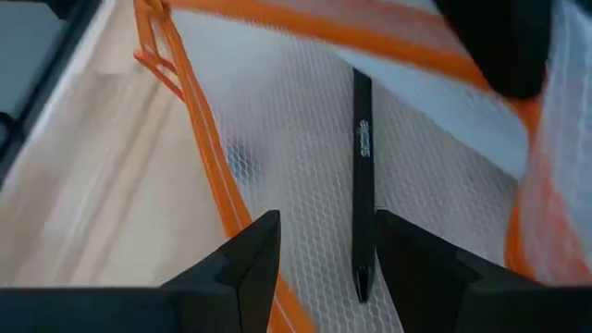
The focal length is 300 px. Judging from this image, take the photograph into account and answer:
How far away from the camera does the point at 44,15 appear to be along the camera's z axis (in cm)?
22.5

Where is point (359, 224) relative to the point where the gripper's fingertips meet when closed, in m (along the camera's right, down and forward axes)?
(0.018, 0.007, 0.028)

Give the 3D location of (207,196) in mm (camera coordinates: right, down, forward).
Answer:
(-45, 14, 152)

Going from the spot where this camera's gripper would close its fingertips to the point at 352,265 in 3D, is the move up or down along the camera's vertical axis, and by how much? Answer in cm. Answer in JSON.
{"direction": "down", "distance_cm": 2.4}

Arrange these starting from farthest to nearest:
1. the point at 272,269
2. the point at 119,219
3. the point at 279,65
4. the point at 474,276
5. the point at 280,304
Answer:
the point at 279,65 → the point at 119,219 → the point at 280,304 → the point at 272,269 → the point at 474,276

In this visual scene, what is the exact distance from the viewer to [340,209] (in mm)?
143

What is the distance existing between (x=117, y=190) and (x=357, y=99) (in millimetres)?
138

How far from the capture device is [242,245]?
0.249 ft

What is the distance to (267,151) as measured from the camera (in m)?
0.16

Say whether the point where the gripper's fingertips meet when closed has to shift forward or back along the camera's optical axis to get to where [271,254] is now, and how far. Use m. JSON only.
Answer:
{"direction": "back", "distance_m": 0.024}

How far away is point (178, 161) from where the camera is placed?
0.16 metres

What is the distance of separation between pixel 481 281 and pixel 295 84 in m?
0.14

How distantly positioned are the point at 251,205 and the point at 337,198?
1.65 inches

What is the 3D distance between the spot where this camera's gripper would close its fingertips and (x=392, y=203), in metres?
0.05

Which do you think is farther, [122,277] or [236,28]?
[236,28]

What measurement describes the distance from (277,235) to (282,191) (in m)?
0.06

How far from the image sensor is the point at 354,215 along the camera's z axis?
0.14 m

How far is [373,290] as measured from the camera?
127mm

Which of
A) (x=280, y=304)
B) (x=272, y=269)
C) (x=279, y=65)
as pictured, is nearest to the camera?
(x=272, y=269)

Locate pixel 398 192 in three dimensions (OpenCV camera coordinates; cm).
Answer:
(4.8, 1.2, 14.4)

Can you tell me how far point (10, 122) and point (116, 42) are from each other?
8.1cm

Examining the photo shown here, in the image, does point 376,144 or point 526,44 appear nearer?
point 526,44

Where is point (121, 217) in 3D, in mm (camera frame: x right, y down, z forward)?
(-89, 25, 150)

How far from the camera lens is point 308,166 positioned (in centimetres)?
15.4

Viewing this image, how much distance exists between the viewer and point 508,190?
0.14 meters

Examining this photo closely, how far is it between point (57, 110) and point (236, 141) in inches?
4.67
